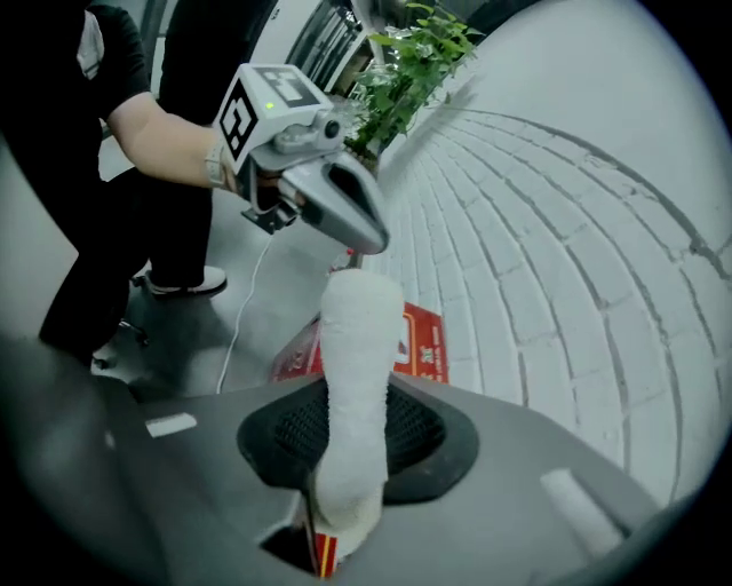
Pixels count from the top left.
The camera is separated from the cloth at pixel (357, 379) by 83 millimeters.
The camera is separated from point (508, 293) by 238 millimeters.
The camera is separated from point (403, 365) by 191 millimeters.
The camera is separated from point (420, 211) by 611 millimeters.
